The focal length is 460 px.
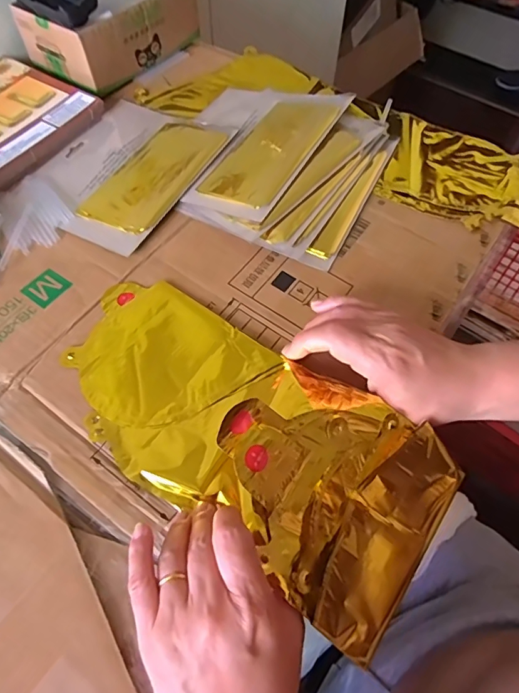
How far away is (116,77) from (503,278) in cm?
74.6

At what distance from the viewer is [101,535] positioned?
302mm

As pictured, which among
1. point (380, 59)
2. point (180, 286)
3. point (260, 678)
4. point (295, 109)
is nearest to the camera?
point (260, 678)

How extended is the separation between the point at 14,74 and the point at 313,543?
2.015ft

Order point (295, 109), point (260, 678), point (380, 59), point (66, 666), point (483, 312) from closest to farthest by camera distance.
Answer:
1. point (260, 678)
2. point (66, 666)
3. point (295, 109)
4. point (483, 312)
5. point (380, 59)

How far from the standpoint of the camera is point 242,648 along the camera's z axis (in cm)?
21.7

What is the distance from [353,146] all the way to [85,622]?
1.490 feet

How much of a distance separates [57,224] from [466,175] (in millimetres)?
413

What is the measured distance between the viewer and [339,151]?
45.2cm

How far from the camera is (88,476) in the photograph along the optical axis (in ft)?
1.043

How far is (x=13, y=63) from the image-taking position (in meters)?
0.557

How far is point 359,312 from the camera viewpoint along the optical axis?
1.096ft

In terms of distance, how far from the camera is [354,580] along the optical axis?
0.279 metres

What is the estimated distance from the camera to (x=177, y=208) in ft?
1.448

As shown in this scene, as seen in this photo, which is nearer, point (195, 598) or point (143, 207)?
point (195, 598)

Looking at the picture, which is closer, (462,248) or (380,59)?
(462,248)

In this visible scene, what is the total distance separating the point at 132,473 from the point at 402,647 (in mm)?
255

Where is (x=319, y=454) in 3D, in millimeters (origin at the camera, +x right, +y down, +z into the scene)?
(38, 69, 291)

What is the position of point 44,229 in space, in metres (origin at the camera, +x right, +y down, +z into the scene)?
(-0.206, -0.112, 0.432)

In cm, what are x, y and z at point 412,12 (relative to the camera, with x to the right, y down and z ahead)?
(53.1, -116.3, 162.6)

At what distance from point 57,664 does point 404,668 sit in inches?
9.87

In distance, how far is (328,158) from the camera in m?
0.448

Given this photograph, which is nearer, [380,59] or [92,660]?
[92,660]
